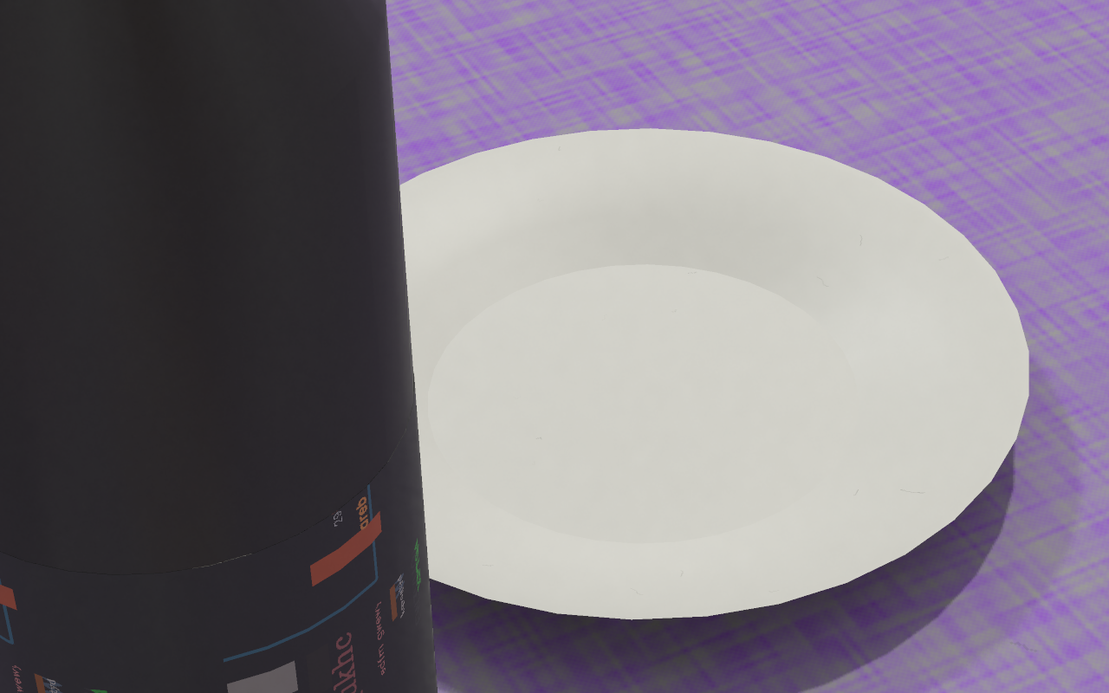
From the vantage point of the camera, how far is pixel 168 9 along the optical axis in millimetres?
382

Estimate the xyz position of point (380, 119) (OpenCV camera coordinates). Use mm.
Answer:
(-27, -35, 418)

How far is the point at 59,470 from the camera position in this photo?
420mm

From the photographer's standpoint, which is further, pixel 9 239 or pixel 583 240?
pixel 583 240

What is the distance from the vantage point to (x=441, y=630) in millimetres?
639

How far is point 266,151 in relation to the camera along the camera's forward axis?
0.393m

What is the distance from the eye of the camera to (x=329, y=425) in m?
0.432

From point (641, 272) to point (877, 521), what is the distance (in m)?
0.126

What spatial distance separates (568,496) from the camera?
0.668 m

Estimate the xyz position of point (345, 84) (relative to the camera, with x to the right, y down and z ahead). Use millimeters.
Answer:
(-31, -39, 401)

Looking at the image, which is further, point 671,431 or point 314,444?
point 671,431

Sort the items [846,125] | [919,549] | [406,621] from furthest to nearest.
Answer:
1. [846,125]
2. [919,549]
3. [406,621]

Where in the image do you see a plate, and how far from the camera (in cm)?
[693, 372], 70.4 cm

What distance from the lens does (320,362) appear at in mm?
423

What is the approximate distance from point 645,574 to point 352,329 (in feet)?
0.729

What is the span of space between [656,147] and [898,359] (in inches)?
4.09

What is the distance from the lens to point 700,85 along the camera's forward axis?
2.677ft

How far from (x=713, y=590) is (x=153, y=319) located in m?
0.250
